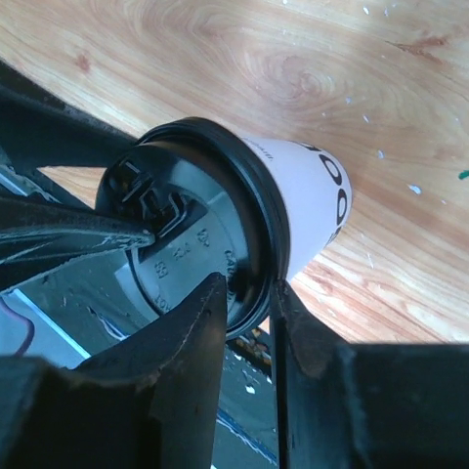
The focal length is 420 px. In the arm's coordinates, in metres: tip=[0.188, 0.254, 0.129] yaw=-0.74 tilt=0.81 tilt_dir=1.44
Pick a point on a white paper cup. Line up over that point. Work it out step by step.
White paper cup: at (308, 191)
Going straight down, the gripper lands at: (246, 282)
Gap right in the picture ~ 0.001 m
Gap up in the picture ~ 0.027 m
Picture right, in the arm's axes = (cos(yaw), sin(yaw)) = (cos(-0.74), sin(-0.74)) = (0.738, -0.674)
Picture up, in the arm's axes = (-sin(yaw), cos(yaw)) = (0.674, 0.738)
Move = gap right * picture right + gap up * picture up = 0.001 * (0.738, -0.674) + 0.027 * (0.674, 0.738) = (0.019, 0.019) m
Goal = tip + move = (0.188, 0.254) + (0.019, 0.019) = (0.207, 0.273) m
Distance to move = sqrt(0.019**2 + 0.019**2) = 0.027 m
Lined up before the move (within 0.02 m)? 0.027 >= 0.02, so no
